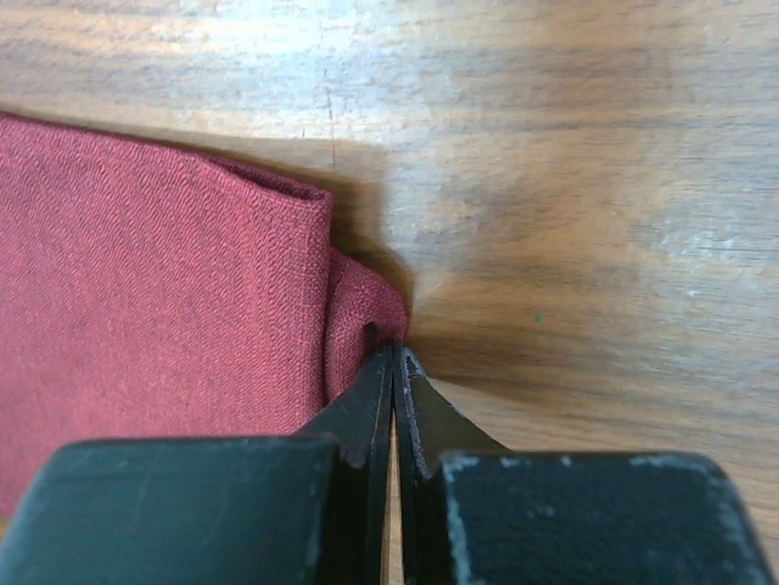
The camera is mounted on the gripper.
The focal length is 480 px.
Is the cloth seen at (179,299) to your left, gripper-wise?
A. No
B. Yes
B
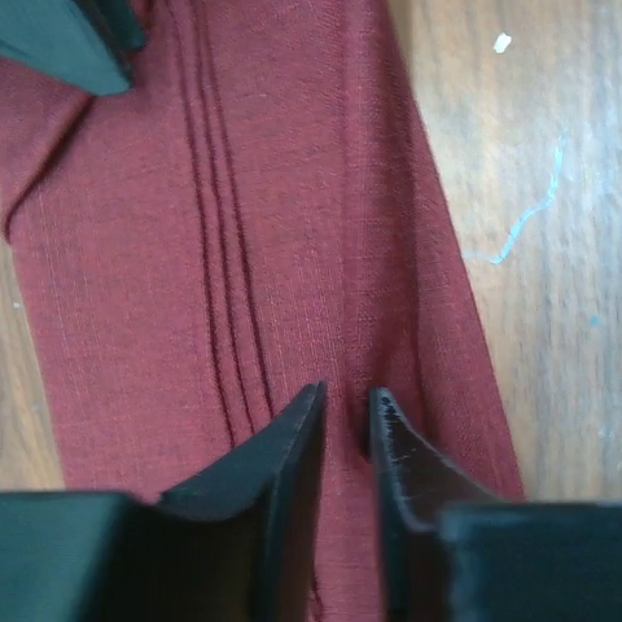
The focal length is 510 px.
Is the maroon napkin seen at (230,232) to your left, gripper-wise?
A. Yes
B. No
A
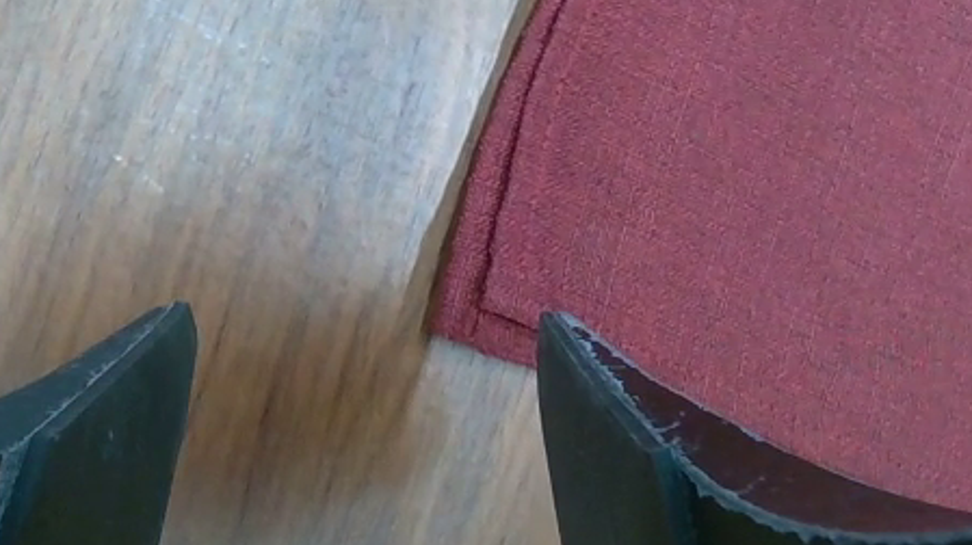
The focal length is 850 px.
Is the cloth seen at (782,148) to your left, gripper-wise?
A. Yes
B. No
B
